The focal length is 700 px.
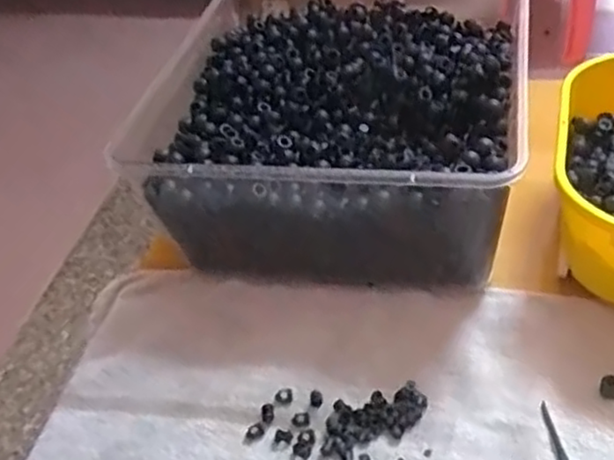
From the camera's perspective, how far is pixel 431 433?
475mm

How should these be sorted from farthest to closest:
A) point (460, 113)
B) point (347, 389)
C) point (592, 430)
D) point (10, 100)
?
1. point (10, 100)
2. point (460, 113)
3. point (347, 389)
4. point (592, 430)

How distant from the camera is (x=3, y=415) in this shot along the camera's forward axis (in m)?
1.172

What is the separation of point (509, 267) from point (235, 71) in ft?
1.118

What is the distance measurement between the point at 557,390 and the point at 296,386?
187mm

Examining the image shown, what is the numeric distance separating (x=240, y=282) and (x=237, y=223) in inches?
2.55

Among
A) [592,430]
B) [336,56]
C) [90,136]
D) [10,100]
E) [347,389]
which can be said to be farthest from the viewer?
[90,136]

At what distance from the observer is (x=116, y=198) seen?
1.472 meters

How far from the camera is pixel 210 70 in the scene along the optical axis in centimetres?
65.3

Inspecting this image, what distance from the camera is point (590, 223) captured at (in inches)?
18.44

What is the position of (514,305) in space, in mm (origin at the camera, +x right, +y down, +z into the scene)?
(165, 60, 545)

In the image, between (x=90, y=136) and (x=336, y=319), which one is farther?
(x=90, y=136)

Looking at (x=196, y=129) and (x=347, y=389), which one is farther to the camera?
(x=196, y=129)

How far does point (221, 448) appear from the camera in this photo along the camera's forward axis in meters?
0.495

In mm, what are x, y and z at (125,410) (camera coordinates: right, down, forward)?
(-129, 130, 530)

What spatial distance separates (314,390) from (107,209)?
1058 mm

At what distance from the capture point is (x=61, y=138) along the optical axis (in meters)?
1.177

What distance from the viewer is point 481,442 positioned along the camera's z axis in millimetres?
463

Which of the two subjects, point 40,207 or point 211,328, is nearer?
point 211,328

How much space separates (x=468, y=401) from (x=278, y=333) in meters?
0.174

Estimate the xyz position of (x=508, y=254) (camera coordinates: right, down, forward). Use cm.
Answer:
(21.1, 2.6, 71.9)

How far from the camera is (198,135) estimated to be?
0.582 meters

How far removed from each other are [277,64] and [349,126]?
0.355 feet
